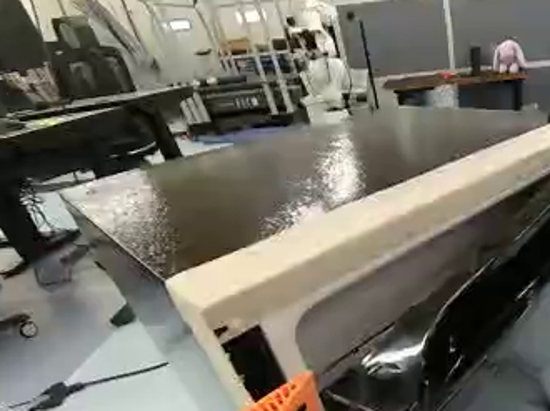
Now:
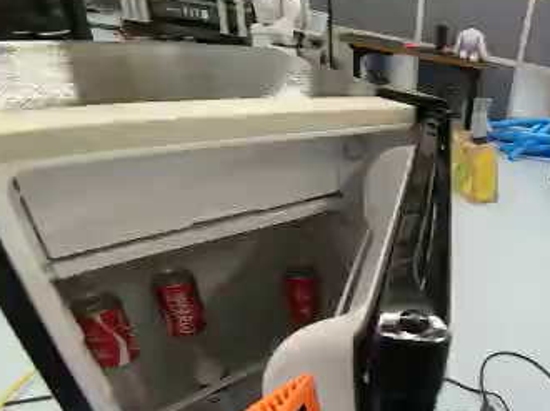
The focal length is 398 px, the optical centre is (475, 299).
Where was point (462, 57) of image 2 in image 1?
[502, 71]
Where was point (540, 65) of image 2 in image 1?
out of view
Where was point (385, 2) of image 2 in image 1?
[416, 41]
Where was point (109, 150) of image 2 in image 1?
[386, 254]
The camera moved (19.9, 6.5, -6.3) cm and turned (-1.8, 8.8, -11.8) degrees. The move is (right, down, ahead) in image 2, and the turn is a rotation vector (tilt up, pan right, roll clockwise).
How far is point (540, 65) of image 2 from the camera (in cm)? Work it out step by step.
Match in image 1: out of view, so can't triangulate
Estimated depth ≈ 339.7 cm
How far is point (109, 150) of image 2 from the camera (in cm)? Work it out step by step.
Match in image 1: (386, 254)
Lens distortion: too large to triangulate
Estimated depth ≈ 30.4 cm
